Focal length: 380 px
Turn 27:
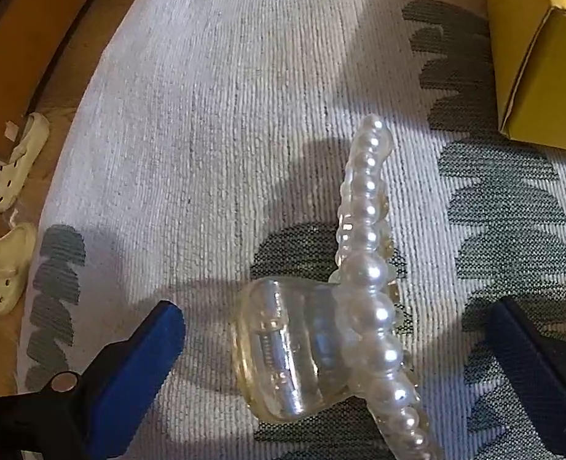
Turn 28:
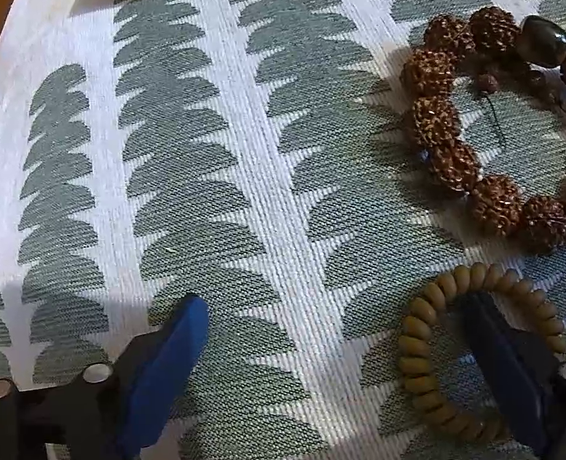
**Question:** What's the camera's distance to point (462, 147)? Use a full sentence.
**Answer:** The distance between the camera and point (462, 147) comes out to 10.6 cm.

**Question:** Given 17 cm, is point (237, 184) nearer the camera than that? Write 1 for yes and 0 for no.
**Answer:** 1

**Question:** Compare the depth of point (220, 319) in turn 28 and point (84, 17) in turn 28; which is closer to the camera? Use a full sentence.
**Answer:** Looking at point (220, 319) in turn 28 and point (84, 17) in turn 28, the camera sits closer to point (220, 319) in turn 28.

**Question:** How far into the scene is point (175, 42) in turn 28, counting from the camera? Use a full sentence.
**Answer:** The image puts point (175, 42) in turn 28 at a depth of 15.1 cm.

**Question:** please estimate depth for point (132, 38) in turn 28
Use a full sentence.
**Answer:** Measured from the camera, point (132, 38) in turn 28 is 15.6 cm away.

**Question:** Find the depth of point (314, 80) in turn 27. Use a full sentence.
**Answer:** The distance between the lens and point (314, 80) in turn 27 is 12.7 cm.

